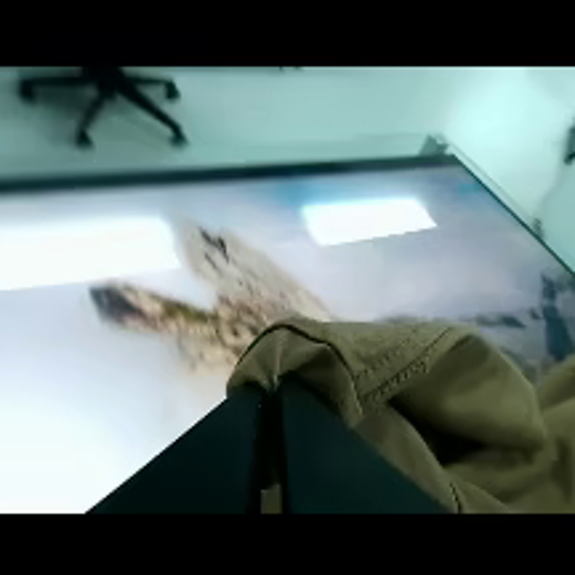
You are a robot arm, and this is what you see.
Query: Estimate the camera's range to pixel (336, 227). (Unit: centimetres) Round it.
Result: 115
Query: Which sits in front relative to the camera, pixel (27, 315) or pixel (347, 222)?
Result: pixel (27, 315)
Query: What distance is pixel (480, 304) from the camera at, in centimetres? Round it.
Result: 110
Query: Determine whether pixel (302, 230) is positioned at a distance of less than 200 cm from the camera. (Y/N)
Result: Y
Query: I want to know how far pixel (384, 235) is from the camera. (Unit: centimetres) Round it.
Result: 118
